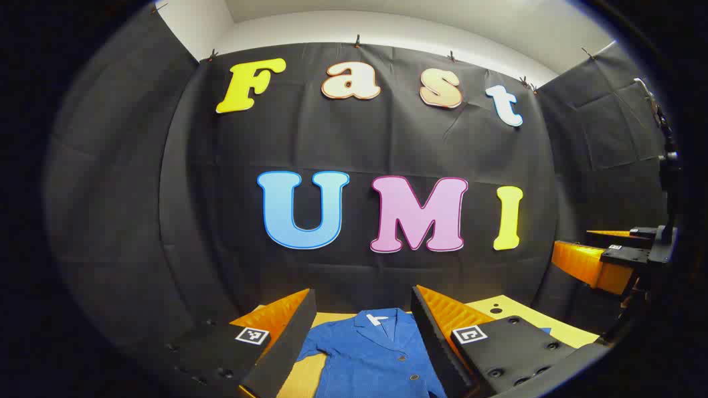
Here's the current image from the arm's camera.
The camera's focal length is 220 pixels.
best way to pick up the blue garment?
Pinch a fold of fabric and lift gently
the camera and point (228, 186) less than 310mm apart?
No
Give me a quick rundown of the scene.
A fisheye view from a gripper shows its two black and orange jaws over a yellow surface with a blue garment lying on it. Behind it, large colorful letters are mounted on black cloth, and another black and orange gripper is visible at the right.
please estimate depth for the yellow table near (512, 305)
606mm
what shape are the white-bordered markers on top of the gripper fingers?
Square
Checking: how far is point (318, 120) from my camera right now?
725mm
